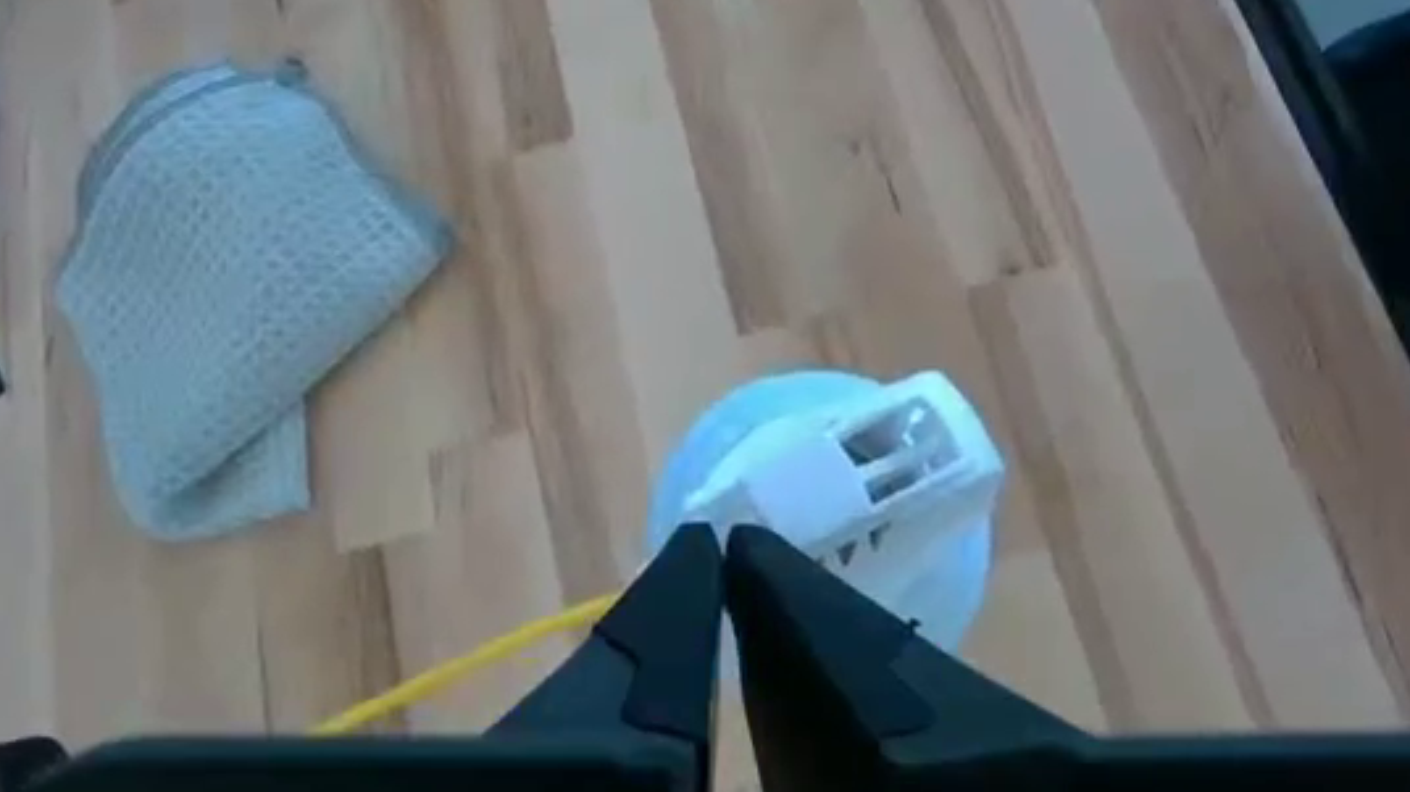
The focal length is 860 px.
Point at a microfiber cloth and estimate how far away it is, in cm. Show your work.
Location: (253, 253)
Opposite edges: (113, 483), (323, 103)
Apparent size = sqrt((323 - 113)^2 + (483 - 103)^2) = 434 px
Real size ≈ 17.6 cm
Depth = focal length * real size / apparent size = 860 * 17.6 / 434 = 34.9 cm
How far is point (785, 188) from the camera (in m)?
0.350
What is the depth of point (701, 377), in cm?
33.8
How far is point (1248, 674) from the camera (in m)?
0.287
